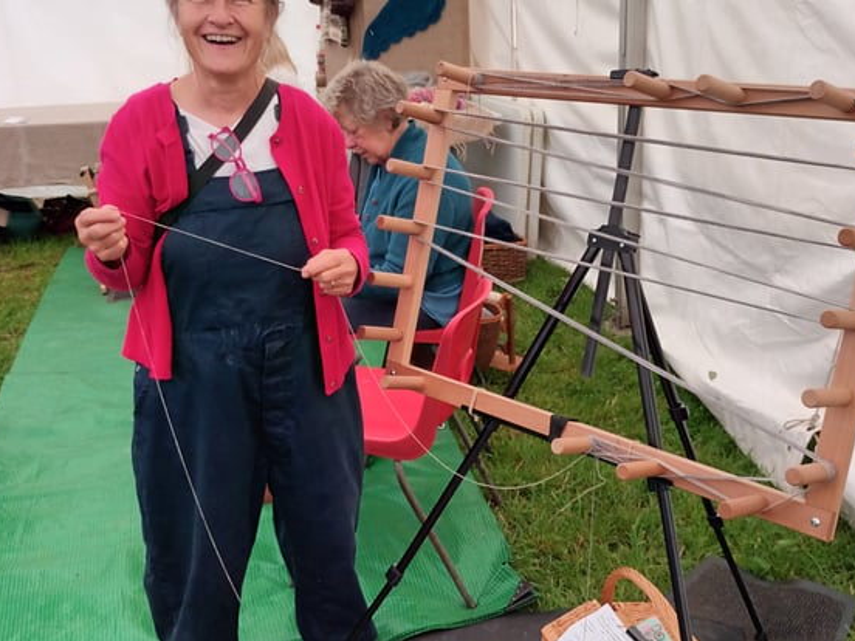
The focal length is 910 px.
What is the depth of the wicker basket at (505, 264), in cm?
470.7
